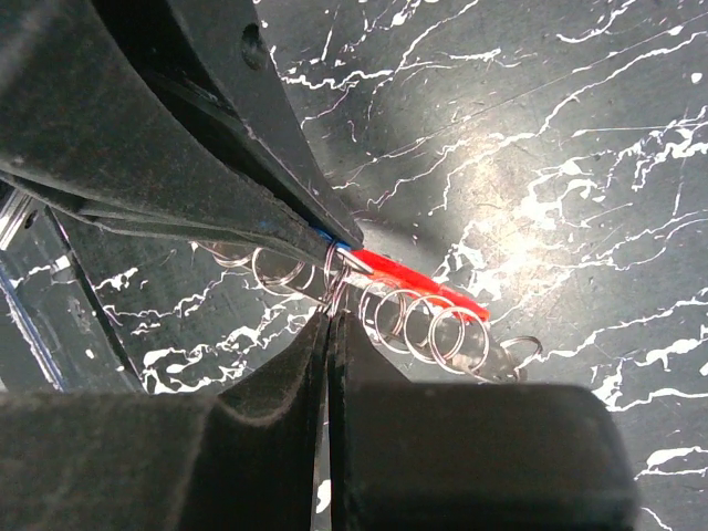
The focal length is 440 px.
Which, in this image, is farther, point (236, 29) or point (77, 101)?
point (236, 29)

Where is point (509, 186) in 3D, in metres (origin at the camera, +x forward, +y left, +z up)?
(0.258, -0.092, 0.050)

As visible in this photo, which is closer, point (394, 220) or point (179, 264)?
point (394, 220)

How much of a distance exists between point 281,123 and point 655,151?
23.3 cm

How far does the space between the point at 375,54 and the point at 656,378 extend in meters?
0.26

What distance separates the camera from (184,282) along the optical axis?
316 mm

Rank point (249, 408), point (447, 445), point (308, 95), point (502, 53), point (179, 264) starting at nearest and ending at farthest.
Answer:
point (447, 445)
point (249, 408)
point (502, 53)
point (308, 95)
point (179, 264)

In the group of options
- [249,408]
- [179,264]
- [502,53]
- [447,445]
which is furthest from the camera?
[179,264]

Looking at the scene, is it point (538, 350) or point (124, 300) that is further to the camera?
point (124, 300)

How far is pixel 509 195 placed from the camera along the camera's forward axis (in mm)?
259

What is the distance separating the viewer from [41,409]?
0.03 meters

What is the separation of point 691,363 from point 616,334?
0.05 metres

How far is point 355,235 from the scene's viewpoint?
0.14 meters

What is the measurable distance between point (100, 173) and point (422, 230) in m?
0.23

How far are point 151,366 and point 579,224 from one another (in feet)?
1.05

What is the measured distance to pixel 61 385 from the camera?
0.36 m

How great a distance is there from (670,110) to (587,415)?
268 mm

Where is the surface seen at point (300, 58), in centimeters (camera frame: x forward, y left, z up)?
(26.5, 3.3, 12.9)

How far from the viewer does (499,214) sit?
0.26 metres

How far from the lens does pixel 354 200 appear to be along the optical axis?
10.96 inches

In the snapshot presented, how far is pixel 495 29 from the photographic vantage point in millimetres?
241

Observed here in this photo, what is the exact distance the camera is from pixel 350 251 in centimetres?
14.9

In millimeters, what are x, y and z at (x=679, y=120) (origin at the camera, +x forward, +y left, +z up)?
(234, -177, 81)
